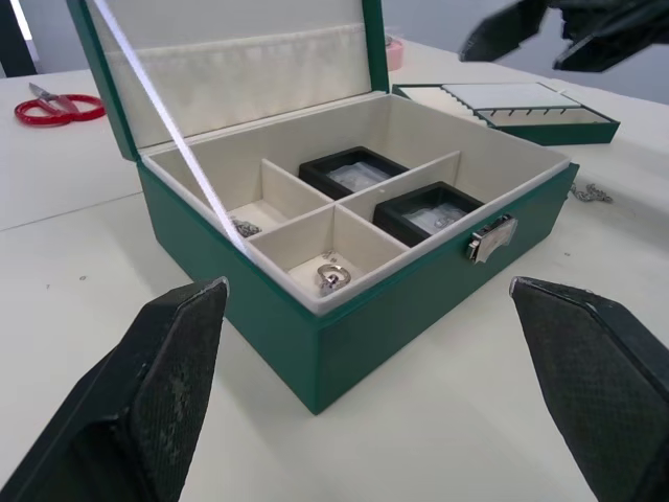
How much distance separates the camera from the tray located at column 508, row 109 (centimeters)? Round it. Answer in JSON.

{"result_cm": 47}

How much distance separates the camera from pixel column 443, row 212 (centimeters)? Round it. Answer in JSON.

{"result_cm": 29}

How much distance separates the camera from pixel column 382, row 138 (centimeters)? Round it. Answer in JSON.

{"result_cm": 36}

